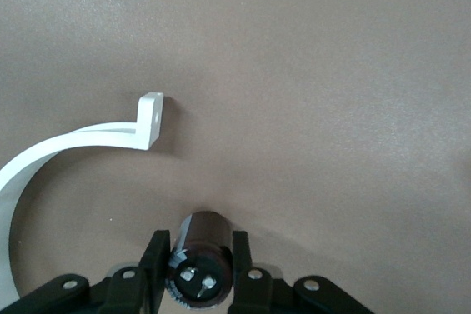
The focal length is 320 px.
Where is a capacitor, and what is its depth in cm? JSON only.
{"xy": [199, 271], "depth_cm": 13.3}
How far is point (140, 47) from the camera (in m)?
0.169
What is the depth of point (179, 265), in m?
0.134
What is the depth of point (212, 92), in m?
0.169
